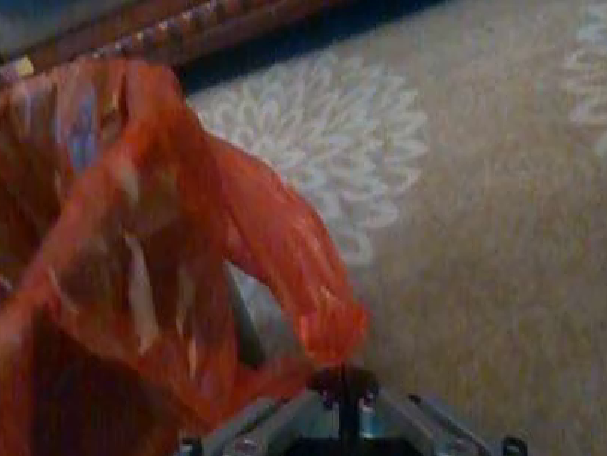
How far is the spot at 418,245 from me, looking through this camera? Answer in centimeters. 48.9 centimeters
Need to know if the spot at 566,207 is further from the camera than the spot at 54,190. yes
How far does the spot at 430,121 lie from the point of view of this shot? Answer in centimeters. 59.9 centimeters
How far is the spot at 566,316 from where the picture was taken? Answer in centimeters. 39.1 centimeters
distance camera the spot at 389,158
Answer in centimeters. 58.5 centimeters
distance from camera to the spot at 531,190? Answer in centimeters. 48.0 centimeters
